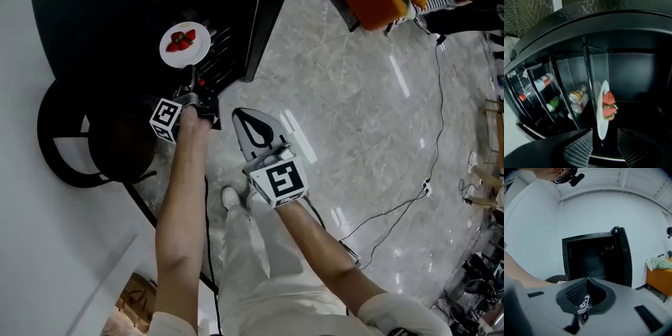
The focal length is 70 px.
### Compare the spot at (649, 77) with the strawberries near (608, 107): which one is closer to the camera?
the strawberries near (608, 107)

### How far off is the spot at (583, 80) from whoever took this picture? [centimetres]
about 43.0 centimetres

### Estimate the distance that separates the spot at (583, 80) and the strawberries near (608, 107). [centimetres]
about 28.8 centimetres

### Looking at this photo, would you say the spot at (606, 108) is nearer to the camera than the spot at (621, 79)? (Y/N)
Y

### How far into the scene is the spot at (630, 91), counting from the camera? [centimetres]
about 35.6 centimetres

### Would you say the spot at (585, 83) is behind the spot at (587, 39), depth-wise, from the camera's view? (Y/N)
Y

